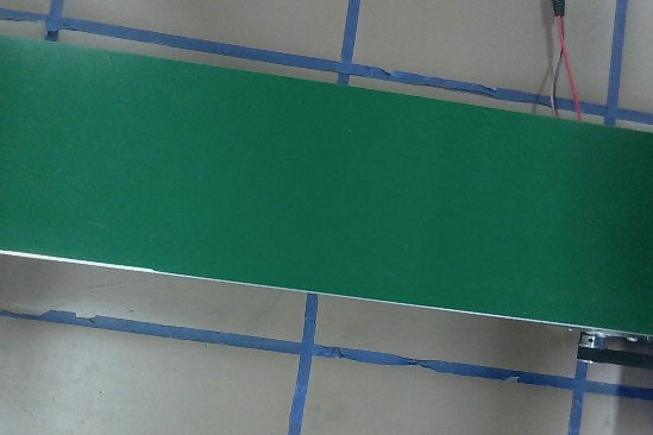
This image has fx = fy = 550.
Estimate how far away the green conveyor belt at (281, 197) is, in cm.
39.0
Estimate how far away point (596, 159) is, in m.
0.403
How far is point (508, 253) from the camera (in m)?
0.400
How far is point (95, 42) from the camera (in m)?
0.456
